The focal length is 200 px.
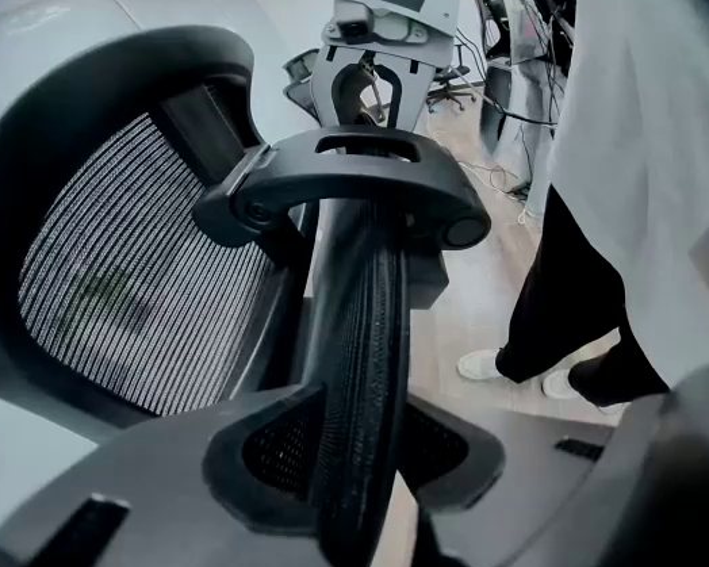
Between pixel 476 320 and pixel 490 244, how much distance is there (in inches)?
17.02

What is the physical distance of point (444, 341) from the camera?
0.818 metres

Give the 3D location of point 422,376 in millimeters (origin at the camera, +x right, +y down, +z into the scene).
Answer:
(288, 392, 787)

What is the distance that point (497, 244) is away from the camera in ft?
3.067

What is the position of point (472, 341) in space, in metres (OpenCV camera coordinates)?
(0.497, 0.242, 0.769)

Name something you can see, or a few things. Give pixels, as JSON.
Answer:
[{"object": "backrest", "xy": [364, 310]}]

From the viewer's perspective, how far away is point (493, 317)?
0.779 metres

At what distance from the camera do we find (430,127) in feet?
6.215

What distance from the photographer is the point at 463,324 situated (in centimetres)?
82.0

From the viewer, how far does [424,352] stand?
832mm

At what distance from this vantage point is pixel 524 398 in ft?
1.897

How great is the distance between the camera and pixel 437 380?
0.757 m

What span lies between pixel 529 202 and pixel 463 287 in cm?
75.5
